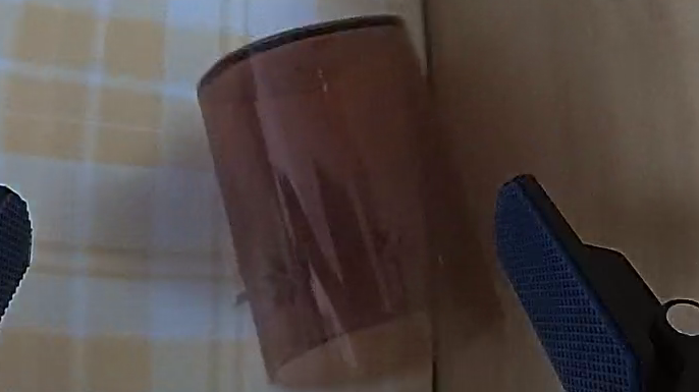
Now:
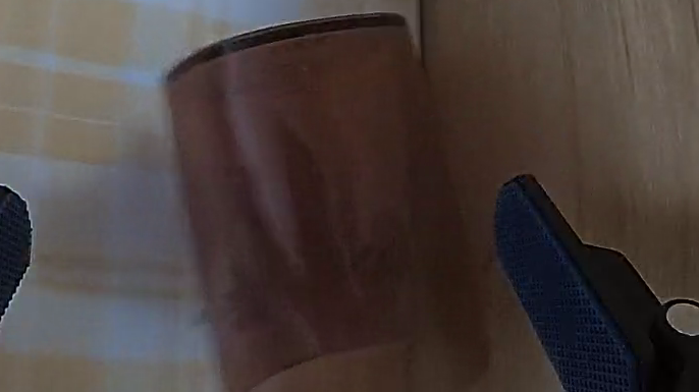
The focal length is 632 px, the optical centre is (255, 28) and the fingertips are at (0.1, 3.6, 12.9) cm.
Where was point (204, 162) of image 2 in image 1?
[237, 159]
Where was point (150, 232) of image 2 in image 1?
[192, 224]
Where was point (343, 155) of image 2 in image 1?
[357, 141]
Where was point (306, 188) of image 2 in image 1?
[328, 181]
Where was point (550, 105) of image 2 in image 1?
[541, 101]
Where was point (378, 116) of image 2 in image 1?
[384, 107]
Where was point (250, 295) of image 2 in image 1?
[284, 278]
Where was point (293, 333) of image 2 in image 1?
[323, 313]
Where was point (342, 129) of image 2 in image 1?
[354, 119]
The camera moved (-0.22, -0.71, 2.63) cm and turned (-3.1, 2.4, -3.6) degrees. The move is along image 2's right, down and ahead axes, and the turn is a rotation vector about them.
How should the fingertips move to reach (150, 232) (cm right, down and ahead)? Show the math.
Same point in image 1: (192, 224)
Lens distortion: small
Corrected for the turn = (192, 224) rotated by (3.1, -2.4, 3.6) degrees = (155, 183)
Disparity in y = 183 − 232 = -49 px
Pixels from centre = 183 − 28 = 155 px
Depth = (focal length × move down − pixels from centre × move ahead) ÷ disparity = (632 × (-0.71) − 155 × 2.63) ÷ (-49) = (-448.72 − 407.65) ÷ (-49) = -856.37 ÷ (-49) = 17.5 cm
Right of the camera ≈ -3.0 cm
Down from the camera ≈ 5.9 cm
Offset = (right, down, depth) − fingertips = (-3.0, 5.9, 17.5) − (0.1, 3.6, 12.9) = (-3.1, 2.3, 4.6) cm
Between the fingers? no
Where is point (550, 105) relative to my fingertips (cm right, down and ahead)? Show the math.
Same point in image 1: (541, 101)
Lens distortion: noticeable, but triangulation still works here
Corrected for the turn = (541, 101) rotated by (3.1, -2.4, 3.6) degrees = (504, 82)
Disparity in x = 504 − 550 = -46 px
Pixels from centre = 504 − 255 = 249 px
Depth = (focal length × move right − pixels from centre × move ahead) ÷ disparity = (632 × (-0.22) − 249 × 2.63) ÷ (-46) = (-139.04 − 654.87) ÷ (-46) = -793.91 ÷ (-46) = 17.3 cm
Right of the camera ≈ 8.8 cm
Down from the camera ≈ 2.3 cm
Offset = (right, down, depth) − fingertips = (8.8, 2.3, 17.3) − (0.1, 3.6, 12.9) = (8.7, -1.3, 4.4) cm
Between the fingers? no
